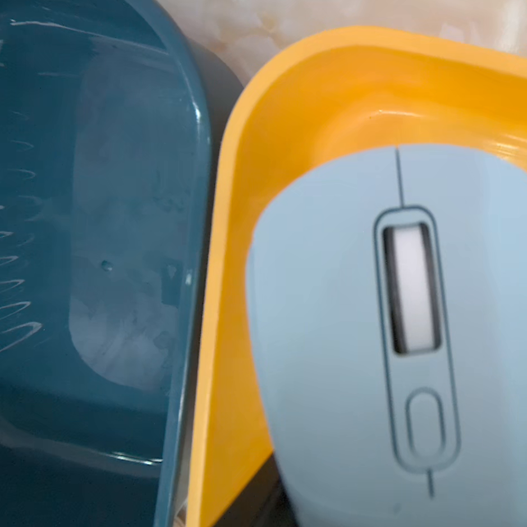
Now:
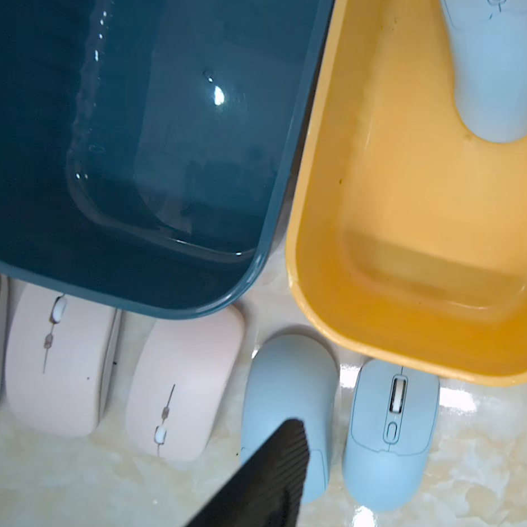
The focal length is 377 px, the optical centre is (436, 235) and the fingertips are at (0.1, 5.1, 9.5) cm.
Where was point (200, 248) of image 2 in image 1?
[128, 461]
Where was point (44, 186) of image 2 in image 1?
out of view
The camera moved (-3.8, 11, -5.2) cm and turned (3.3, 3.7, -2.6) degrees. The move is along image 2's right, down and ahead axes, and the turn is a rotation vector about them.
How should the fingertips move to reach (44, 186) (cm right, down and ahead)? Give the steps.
Match in image 1: out of view, so can't triangulate
Estimated depth ≈ 20.7 cm
Right of the camera ≈ -21.6 cm
Down from the camera ≈ -2.5 cm
Offset = (right, down, depth) − fingertips = (-21.6, -2.5, 20.7) − (0.1, 5.1, 9.5) = (-21.7, -7.6, 11.2) cm
Is that point where the fingertips would close? no
